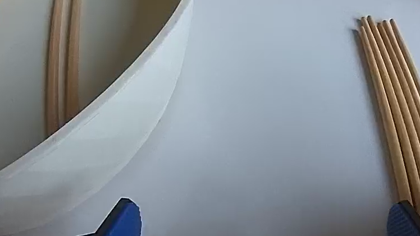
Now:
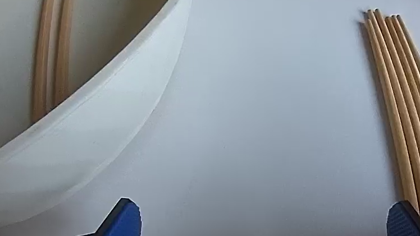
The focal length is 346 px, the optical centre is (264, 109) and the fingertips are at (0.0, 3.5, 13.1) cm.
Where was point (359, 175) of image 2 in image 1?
[356, 177]
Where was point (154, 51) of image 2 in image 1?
[158, 65]
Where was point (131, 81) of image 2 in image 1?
[138, 93]
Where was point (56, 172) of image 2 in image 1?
[70, 179]
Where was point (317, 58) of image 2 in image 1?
[312, 66]
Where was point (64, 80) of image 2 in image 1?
[75, 93]
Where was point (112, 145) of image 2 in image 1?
[121, 153]
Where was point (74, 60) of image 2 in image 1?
[84, 74]
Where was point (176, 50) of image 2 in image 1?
[178, 62]
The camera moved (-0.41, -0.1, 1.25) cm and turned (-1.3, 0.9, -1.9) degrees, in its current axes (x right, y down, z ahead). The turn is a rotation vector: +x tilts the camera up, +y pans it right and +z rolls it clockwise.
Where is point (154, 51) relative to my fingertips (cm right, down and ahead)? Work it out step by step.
Match in image 1: (158, 65)
Lens distortion: small
Without the rotation = (158, 65) rotated by (1.3, -0.9, 1.9) degrees = (153, 53)
Shift in y = 53 − 51 = 2 px, too small to triangulate
Depth ≈ 12.8 cm
Right of the camera ≈ -4.3 cm
Down from the camera ≈ -2.2 cm
Offset = (right, down, depth) − fingertips = (-4.3, -2.2, 12.8) − (0.0, 3.5, 13.1) = (-4.3, -5.7, -0.3) cm
Would closing now pinch that exact spot? no
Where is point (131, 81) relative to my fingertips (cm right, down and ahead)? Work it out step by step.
Match in image 1: (138, 93)
Lens distortion: small
Without the rotation = (138, 93) rotated by (1.3, -0.9, 1.9) degrees = (132, 81)
Shift in x = 132 − 131 = 1 px, too small to triangulate
Depth ≈ 12.2 cm
Right of the camera ≈ -5.0 cm
Down from the camera ≈ -1.1 cm
Offset = (right, down, depth) − fingertips = (-5.0, -1.1, 12.2) − (0.0, 3.5, 13.1) = (-5.0, -4.6, -0.9) cm
Would closing now pinch that exact spot? no
